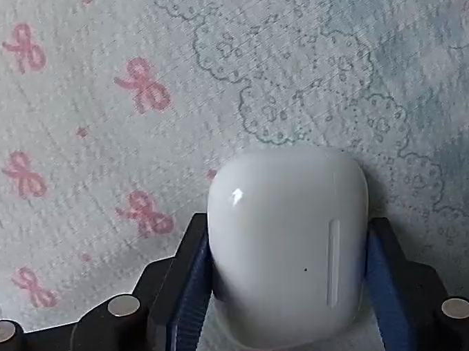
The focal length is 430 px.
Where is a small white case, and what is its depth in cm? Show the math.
Position in the image: (286, 210)
Opposite edges: (211, 253), (364, 240)
Span in pixels = sqrt((364 - 211)^2 + (253 - 240)^2) = 154 px
True span ≈ 3.7 cm
Depth = focal length * true span / span in pixels = 430 * 3.7 / 154 = 10.3 cm
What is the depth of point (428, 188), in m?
0.100
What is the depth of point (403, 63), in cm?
9.6
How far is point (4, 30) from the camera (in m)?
0.087
